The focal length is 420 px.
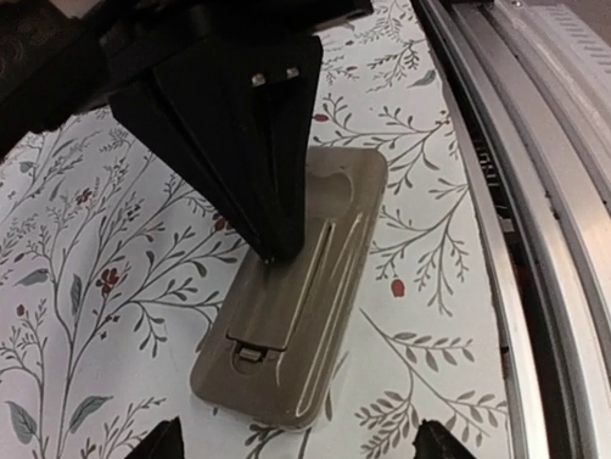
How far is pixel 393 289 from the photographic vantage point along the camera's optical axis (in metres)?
0.16

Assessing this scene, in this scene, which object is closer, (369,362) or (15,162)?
(369,362)

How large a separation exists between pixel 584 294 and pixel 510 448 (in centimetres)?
7.0

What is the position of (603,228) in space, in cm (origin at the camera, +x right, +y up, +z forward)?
(13.5, 0.1, 15.5)

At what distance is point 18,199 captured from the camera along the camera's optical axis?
0.928ft

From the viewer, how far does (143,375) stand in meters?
0.16

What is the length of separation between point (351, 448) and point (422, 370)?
3.8 cm

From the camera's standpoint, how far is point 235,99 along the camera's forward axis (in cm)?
10.4

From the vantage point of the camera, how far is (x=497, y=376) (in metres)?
0.13

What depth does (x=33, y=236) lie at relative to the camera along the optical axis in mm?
244

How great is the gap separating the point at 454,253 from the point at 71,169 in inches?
10.96

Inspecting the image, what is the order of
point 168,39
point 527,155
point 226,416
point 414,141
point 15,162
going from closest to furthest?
point 168,39, point 226,416, point 527,155, point 414,141, point 15,162

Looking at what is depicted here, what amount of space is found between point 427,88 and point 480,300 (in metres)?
0.15

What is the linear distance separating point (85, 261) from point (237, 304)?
0.401ft

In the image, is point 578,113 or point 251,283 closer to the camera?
point 251,283

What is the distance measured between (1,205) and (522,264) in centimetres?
37.5

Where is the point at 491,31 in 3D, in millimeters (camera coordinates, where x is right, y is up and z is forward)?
(148, 157, 283)

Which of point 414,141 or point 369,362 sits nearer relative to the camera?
point 369,362

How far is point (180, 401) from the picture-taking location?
15.1 cm

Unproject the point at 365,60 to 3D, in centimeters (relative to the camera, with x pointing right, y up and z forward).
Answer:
(4.4, 12.4, 28.5)

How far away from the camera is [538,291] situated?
15.4 cm

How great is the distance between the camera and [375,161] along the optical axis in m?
0.18

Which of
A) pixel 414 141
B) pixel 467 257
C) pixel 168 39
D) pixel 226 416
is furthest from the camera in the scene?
pixel 414 141
